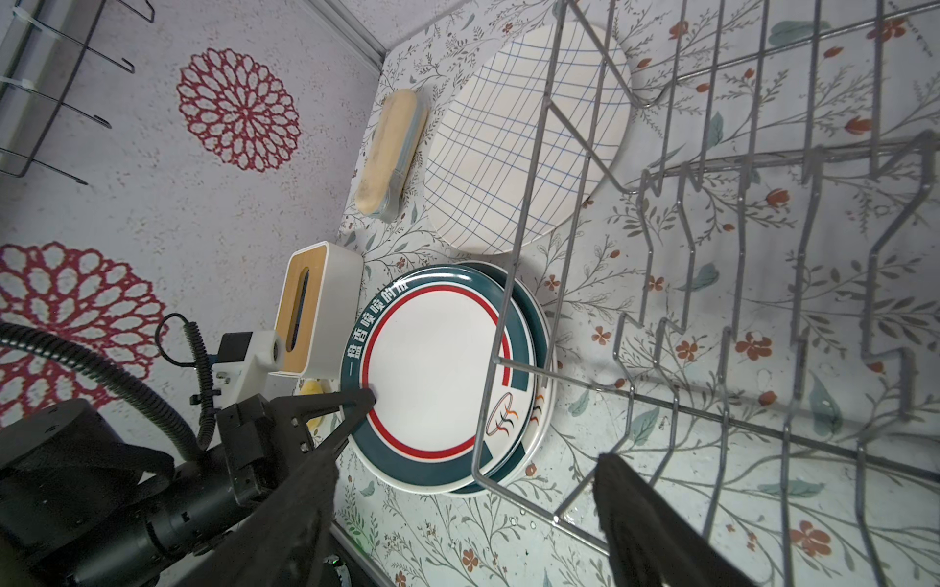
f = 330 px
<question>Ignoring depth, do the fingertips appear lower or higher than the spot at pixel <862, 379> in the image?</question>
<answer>In the image, the fingertips appear lower than the spot at pixel <862, 379>.</answer>
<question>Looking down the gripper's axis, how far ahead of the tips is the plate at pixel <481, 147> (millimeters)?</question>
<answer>That'd be 362 mm.</answer>
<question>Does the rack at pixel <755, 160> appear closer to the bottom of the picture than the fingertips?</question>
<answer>No.</answer>
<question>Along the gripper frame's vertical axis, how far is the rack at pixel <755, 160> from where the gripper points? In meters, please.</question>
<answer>The gripper's vertical error to the rack at pixel <755, 160>, expressed in its own frame, is 0.059 m up.</answer>
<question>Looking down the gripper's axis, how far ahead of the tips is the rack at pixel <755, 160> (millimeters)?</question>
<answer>That'd be 176 mm.</answer>
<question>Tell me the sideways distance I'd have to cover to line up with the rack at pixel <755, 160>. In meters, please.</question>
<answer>From here, 0.203 m right.</answer>
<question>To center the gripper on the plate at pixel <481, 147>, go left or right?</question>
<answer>Easy: right.</answer>
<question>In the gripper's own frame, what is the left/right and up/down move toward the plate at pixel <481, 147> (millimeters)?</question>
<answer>Move the gripper 22 mm right and 49 mm up.</answer>
